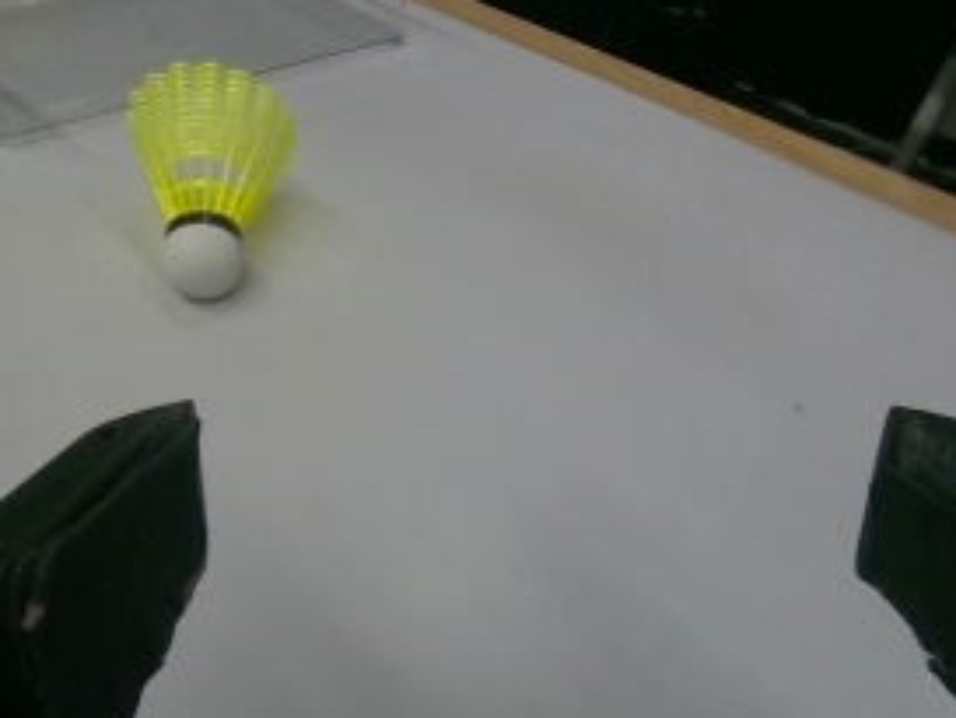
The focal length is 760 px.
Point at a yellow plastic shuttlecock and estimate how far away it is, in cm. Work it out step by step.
Location: (211, 120)
Edges: (156, 190), (288, 156)
Apparent span = sqrt((288 - 156)**2 + (190 - 156)**2) = 136 px
Physical span ~ 5.4 cm
Distance = focal length * physical span / apparent span = 760 * 5.4 / 136 = 30.2 cm
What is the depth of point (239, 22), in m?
0.464
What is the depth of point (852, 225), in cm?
37.5
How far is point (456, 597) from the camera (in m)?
0.201
